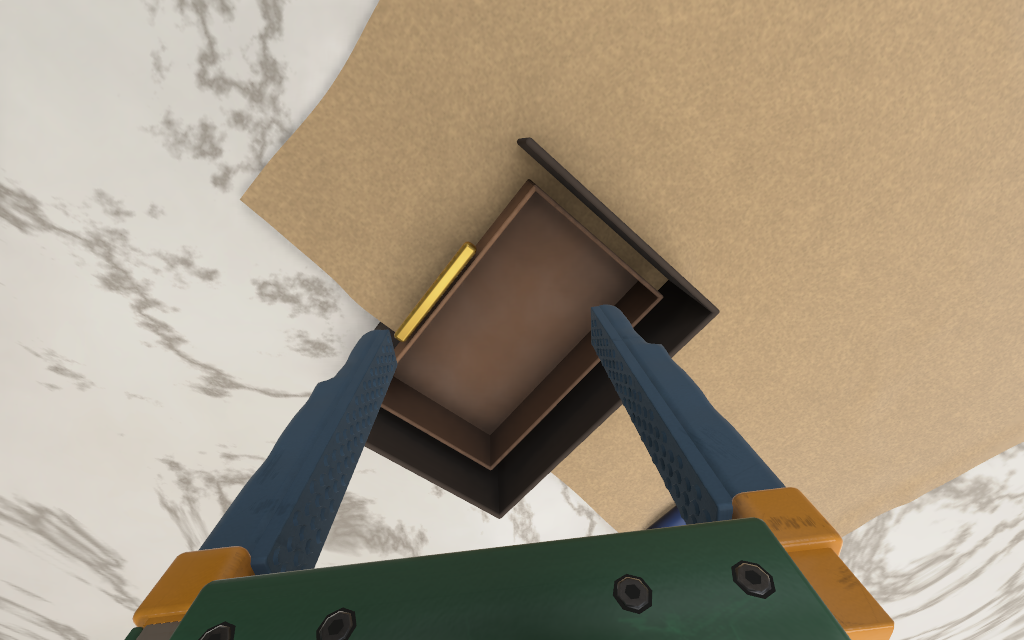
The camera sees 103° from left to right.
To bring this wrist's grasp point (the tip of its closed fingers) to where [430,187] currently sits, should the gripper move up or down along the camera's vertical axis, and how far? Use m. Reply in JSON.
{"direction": "up", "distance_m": 0.094}

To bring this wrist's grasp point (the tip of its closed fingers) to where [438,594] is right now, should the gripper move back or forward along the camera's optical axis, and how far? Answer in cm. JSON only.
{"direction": "back", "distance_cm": 11.5}

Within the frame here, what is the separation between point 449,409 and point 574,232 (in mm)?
170

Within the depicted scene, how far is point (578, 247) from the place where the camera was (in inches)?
11.14

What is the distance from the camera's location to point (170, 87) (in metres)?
0.242

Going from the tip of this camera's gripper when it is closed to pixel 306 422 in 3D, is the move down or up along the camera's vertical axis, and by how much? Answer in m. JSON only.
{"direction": "down", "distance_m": 0.021}

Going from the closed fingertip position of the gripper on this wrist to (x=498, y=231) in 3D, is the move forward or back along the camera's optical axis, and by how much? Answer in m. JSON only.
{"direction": "forward", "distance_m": 0.071}

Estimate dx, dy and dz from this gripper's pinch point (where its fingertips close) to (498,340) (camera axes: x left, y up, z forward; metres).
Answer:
(0.002, -0.009, 0.140)

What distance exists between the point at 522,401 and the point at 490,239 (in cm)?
14.7

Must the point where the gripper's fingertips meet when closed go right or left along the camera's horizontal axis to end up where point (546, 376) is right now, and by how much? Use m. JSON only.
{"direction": "right", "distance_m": 0.035}

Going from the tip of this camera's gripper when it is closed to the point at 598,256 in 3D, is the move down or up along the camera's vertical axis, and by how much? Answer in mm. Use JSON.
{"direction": "up", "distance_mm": 51}

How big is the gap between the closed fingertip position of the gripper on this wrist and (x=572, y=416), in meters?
0.152

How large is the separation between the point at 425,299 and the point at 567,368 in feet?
0.386

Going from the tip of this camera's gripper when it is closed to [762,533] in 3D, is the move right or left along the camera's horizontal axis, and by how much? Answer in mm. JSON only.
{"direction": "right", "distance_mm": 43}

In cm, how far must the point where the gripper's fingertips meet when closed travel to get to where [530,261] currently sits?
12.8

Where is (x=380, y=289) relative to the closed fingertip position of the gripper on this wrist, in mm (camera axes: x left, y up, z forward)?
(86, 28, 123)

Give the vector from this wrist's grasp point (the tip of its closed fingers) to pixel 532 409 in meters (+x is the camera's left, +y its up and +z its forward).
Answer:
(-0.024, -0.061, 0.142)

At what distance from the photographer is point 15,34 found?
0.748 ft

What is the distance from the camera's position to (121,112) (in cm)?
24.6

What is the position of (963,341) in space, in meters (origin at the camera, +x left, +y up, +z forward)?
(-0.376, -0.018, 0.340)
